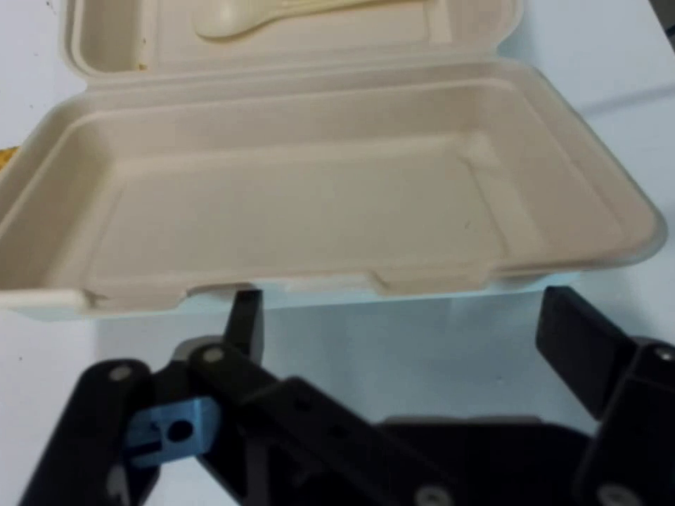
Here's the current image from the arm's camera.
Tell me the distance between pixel column 493, row 330 and pixel column 99, row 173. (Unit: millimetres)

208 mm

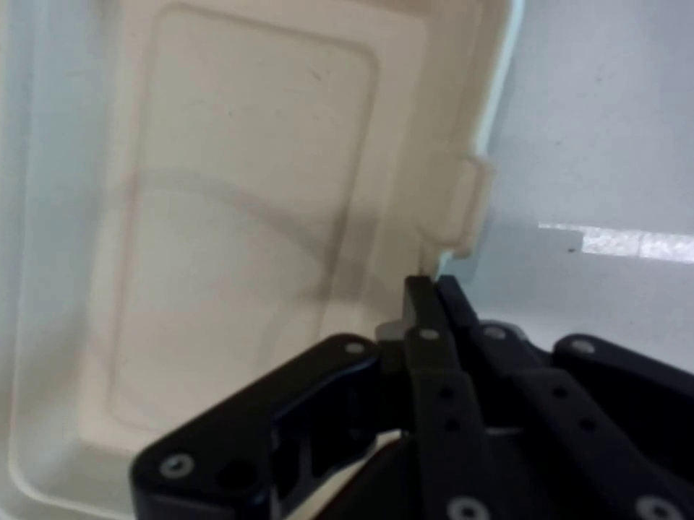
Tell me the distance between pixel column 84, row 216 and pixel column 124, row 263. (Unit: millimetres)

23 mm

